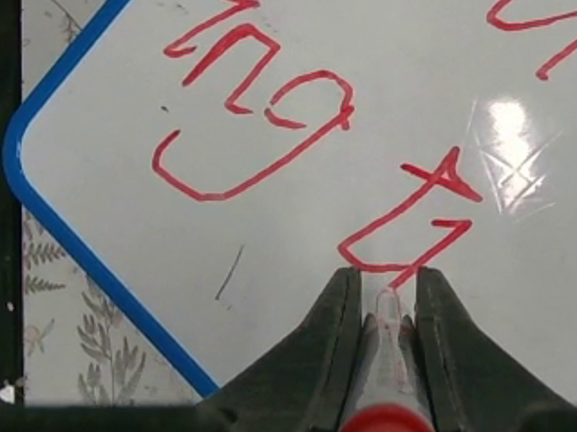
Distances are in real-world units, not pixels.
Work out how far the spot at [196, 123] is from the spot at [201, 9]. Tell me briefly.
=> Straight-line distance, the spot at [196, 123] to the spot at [201, 9]: 3.4cm.
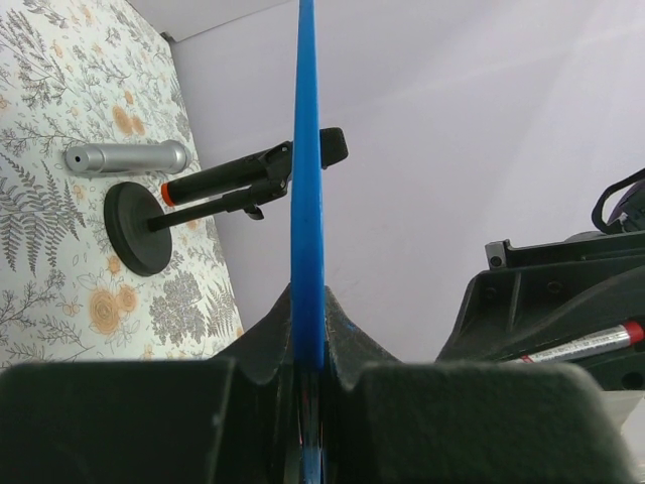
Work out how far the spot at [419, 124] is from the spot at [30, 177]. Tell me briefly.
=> Straight-line distance, the spot at [419, 124] to the spot at [30, 177]: 63.8cm.
